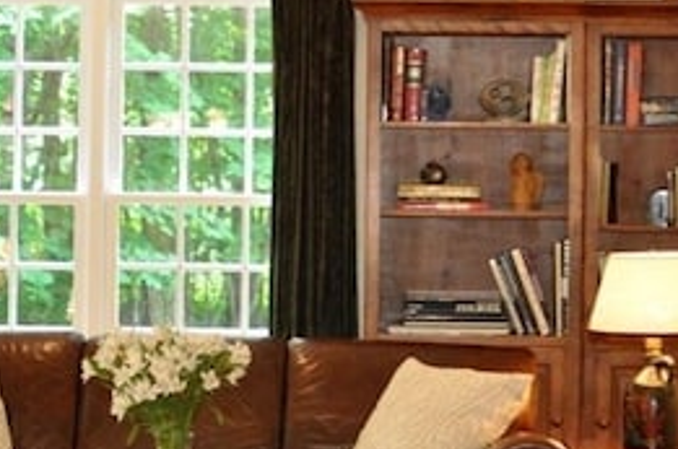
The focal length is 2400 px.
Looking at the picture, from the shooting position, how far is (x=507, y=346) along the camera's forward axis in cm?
826

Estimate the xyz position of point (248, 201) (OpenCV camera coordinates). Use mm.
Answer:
(-346, -89, 9129)

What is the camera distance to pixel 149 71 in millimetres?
9115

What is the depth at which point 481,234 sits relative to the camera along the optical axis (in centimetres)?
907

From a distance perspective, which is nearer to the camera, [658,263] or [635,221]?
[658,263]

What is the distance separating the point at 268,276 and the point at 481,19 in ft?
4.09

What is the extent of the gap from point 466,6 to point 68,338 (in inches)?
77.2

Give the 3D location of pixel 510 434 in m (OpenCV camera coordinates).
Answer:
(0.51, 0.63, 7.25)

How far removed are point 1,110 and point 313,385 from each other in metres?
2.17

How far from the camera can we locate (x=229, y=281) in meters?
9.15

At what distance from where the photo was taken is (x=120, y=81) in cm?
912

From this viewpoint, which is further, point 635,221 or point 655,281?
point 635,221

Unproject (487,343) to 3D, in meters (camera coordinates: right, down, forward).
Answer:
(0.51, 0.41, 8.28)

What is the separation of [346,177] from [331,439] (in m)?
1.63

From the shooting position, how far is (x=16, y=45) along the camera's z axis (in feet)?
29.9

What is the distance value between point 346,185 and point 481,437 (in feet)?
6.65

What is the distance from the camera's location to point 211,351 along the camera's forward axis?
6319 mm

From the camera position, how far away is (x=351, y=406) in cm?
753

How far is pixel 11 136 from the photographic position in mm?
9144

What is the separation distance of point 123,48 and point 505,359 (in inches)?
90.6

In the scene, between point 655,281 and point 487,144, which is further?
point 487,144
